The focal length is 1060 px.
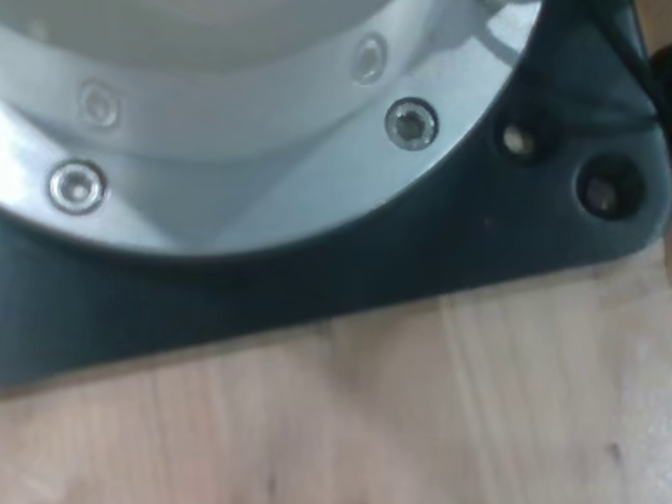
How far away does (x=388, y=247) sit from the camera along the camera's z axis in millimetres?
164

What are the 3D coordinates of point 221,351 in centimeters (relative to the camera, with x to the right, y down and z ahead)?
(-2.0, 1.7, 18.1)

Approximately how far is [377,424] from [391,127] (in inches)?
2.59

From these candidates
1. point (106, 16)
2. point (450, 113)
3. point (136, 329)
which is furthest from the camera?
point (136, 329)

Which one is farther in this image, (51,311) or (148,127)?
(51,311)

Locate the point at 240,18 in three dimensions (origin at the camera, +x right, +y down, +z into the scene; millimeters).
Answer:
(-8, -19, 88)

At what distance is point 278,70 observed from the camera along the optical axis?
10.0 cm

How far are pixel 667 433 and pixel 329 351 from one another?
0.061m

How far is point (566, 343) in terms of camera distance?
18.7cm

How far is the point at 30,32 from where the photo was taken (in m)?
0.095

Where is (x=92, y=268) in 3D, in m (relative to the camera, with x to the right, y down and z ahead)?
(-0.038, 0.003, 0.168)

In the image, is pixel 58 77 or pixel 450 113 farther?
pixel 450 113

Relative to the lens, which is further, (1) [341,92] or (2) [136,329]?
(2) [136,329]

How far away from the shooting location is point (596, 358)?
0.613 ft

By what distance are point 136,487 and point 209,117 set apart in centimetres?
8.6

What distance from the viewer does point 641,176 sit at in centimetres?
18.9

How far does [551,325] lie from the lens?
7.36 inches

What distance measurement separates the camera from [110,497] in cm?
17.5

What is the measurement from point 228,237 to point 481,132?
43mm

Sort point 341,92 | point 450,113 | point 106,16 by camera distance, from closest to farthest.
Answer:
point 106,16, point 341,92, point 450,113

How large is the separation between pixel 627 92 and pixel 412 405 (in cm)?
6.7

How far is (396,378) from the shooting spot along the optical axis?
0.183 meters

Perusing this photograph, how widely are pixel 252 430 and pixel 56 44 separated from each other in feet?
0.317
